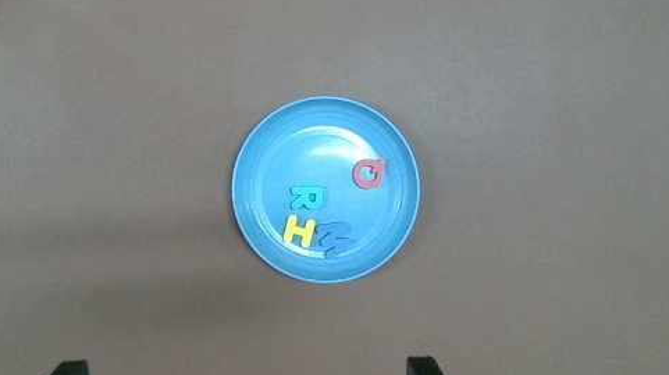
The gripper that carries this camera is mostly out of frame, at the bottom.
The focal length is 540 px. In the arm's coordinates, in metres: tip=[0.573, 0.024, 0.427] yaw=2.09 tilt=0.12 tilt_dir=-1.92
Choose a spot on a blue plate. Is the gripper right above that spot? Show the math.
Blue plate: at (327, 188)
Where the gripper would land: (301, 214)
Gap right in the image ≈ 0.028 m
Gap up in the image ≈ 0.029 m
Image right, in the arm's axes = (cos(yaw), sin(yaw)) = (cos(2.09), sin(2.09)) = (-0.496, 0.868)
Image up, in the arm's axes = (-sin(yaw), cos(yaw)) = (-0.868, -0.496)
Move = gap right × image right + gap up × image up = 0.028 × (-0.496, 0.868) + 0.029 × (-0.868, -0.496) = (-0.039, 0.010) m
Goal = tip + move = (0.573, 0.024) + (-0.039, 0.010) = (0.534, 0.034) m
Distance to move = √((-0.039)² + 0.010²) = 0.040 m
Lined up (within 0.02 m)? 0.040 ≥ 0.02, so no
